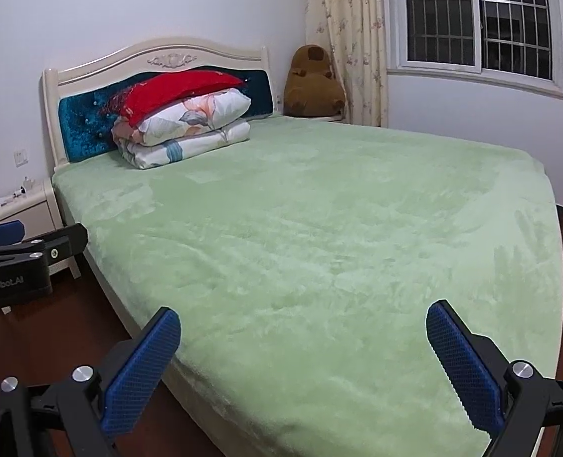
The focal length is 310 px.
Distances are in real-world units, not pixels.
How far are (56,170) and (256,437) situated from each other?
5.684 ft

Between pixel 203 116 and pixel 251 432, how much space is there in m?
1.401

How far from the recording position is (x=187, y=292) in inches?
17.97

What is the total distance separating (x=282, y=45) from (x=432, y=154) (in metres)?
1.908

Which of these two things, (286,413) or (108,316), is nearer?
(286,413)

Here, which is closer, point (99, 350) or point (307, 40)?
point (99, 350)

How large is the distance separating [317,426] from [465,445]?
14.8 cm

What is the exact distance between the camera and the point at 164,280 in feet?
1.612

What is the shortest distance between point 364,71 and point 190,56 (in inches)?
55.34

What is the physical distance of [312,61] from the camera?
7.929 feet

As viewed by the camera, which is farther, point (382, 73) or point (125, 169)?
point (382, 73)

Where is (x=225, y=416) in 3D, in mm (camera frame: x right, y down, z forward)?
(-67, 214, 300)

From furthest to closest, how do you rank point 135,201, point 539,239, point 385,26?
point 385,26, point 135,201, point 539,239

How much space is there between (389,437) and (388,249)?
35.4cm

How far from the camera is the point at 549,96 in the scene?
1.386m

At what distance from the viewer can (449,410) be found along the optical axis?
23.4cm

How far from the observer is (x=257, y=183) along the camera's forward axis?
36.85 inches

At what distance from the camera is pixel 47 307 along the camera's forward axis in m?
1.175

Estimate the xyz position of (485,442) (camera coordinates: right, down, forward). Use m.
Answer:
(0.193, 0.211, 0.193)

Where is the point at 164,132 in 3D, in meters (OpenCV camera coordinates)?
(-0.539, -0.431, 1.281)

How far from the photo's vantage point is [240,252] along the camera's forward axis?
1.808 ft

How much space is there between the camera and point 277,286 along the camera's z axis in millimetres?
452

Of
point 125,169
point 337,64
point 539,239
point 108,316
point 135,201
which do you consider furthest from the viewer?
point 337,64
